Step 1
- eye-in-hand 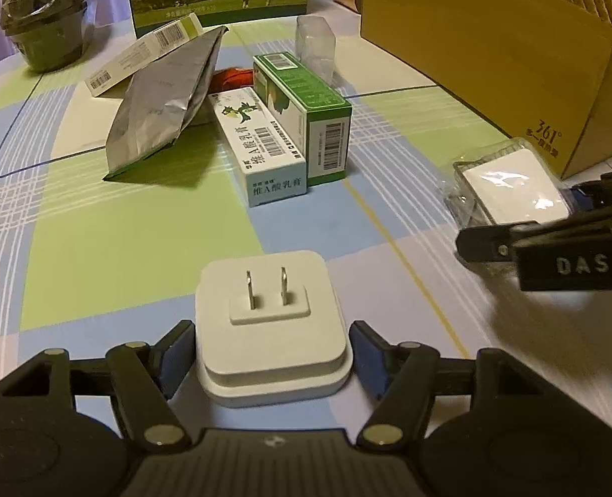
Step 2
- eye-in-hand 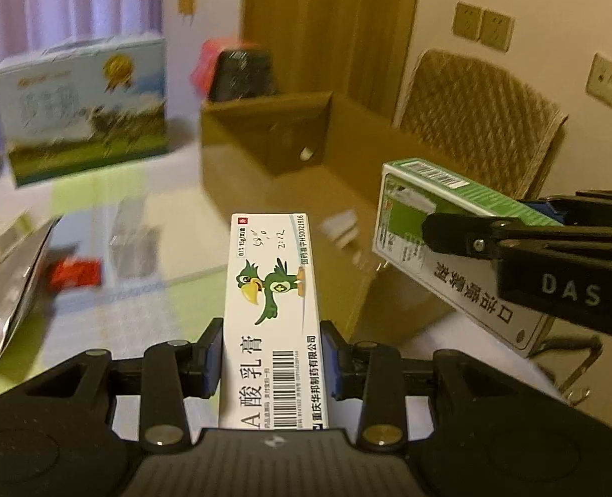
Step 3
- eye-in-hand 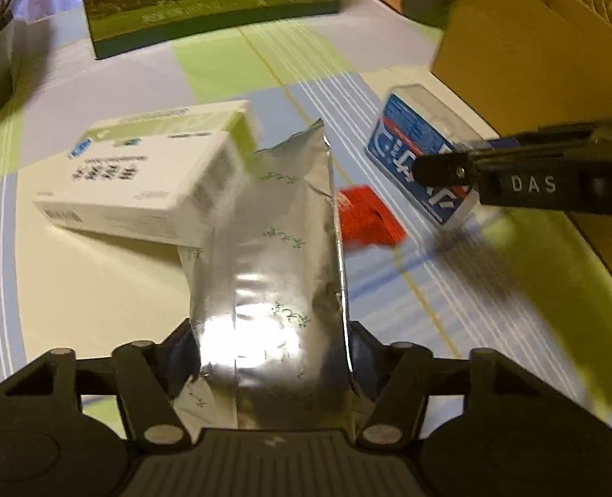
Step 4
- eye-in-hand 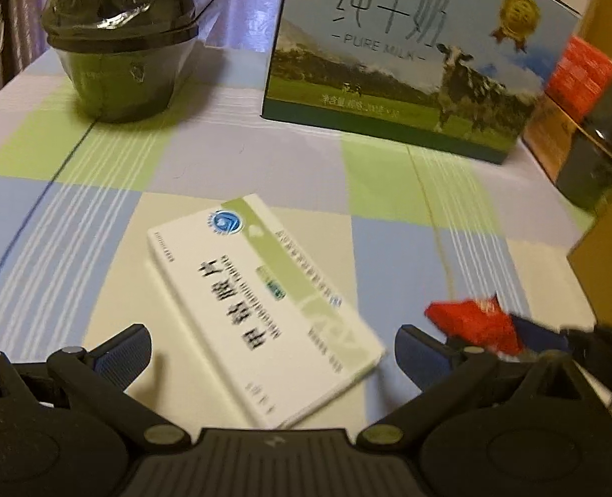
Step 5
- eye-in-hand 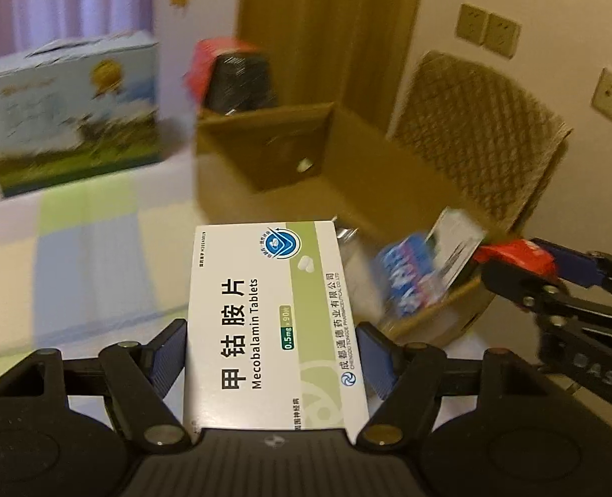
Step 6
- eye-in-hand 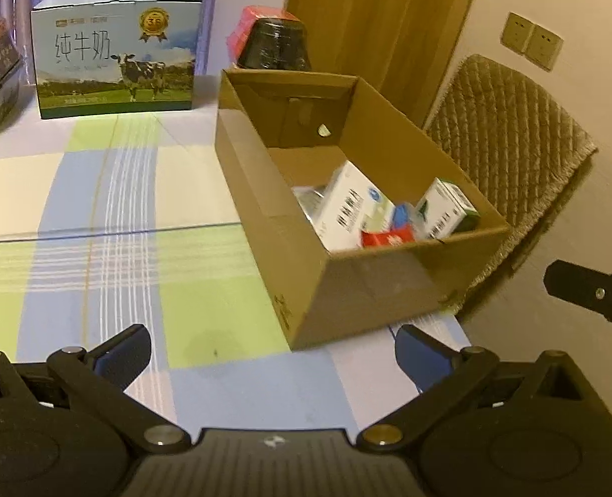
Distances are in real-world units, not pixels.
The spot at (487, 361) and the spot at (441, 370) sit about 1.8 centimeters from each other.
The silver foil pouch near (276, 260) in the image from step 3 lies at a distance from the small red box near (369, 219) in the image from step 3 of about 9.3 centimeters.
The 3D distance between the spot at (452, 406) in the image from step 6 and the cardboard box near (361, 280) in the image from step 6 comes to 20.9 centimeters.
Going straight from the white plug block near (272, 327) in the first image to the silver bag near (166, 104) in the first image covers 17.4 centimeters.
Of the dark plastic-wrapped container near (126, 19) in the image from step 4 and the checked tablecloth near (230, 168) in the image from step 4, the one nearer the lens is the dark plastic-wrapped container.
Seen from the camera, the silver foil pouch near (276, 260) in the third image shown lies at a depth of 12.3 centimeters.
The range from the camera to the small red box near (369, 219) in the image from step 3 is 20.2 centimeters.
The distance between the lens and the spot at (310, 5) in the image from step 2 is 69.9 centimeters.
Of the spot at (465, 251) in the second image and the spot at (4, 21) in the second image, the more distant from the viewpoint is the spot at (4, 21) in the second image.
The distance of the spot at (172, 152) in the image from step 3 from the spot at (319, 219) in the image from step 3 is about 6.9 centimeters.
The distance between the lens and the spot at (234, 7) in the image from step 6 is 96.9 centimeters.
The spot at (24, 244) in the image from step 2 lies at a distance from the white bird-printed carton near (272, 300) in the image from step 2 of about 32.4 centimeters.
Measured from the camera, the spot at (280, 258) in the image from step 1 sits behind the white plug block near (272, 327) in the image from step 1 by 2.3 centimeters.
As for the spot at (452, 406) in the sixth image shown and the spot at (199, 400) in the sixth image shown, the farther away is the spot at (199, 400) in the sixth image shown.
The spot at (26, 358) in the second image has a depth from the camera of 27.3 centimeters.
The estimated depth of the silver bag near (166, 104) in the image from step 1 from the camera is 22.5 centimeters.
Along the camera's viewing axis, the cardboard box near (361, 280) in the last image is 28.0 centimeters out.
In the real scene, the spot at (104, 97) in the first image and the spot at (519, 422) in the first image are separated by 41.0 centimeters, point to point.
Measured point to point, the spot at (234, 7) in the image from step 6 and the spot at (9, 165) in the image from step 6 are 87.3 centimeters apart.
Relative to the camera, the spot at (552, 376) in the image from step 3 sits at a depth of 18.8 centimeters.
